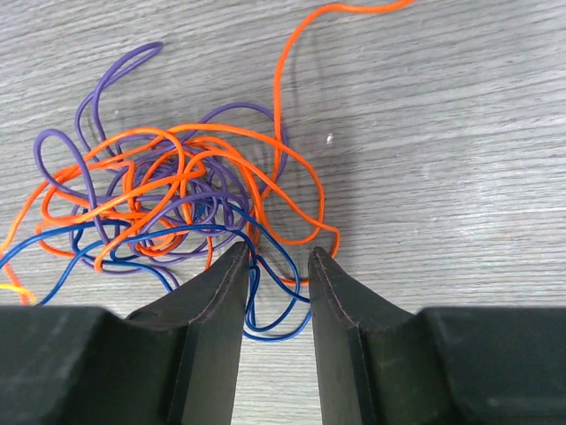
The distance between the lens and the surface at (360, 59) is 122 mm.
Out of the surface at (262, 274) and the surface at (263, 13), the one further from the camera is the surface at (262, 274).
The surface at (360, 59) lies at a distance from the surface at (328, 122) of about 24 mm.
A straight line from the surface at (480, 252) to the surface at (263, 13) would be 123 mm long.
In the real scene, the surface at (262, 274) and the surface at (267, 209) are separated by 32 mm, point to point.
Measured from the camera, the surface at (328, 122) is 132 mm away.
